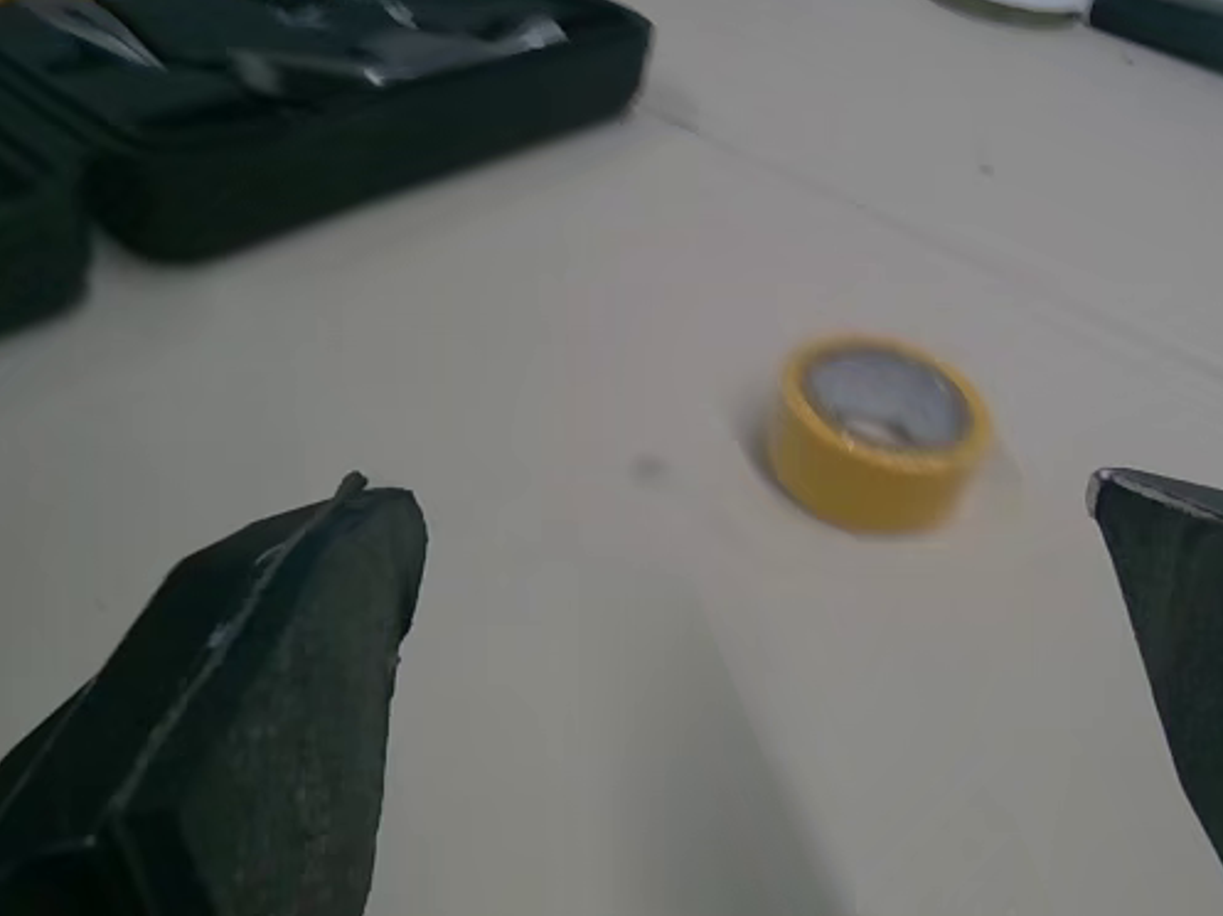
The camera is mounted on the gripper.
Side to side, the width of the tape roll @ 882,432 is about 4.1 cm.
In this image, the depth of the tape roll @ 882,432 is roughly 19.8 cm.
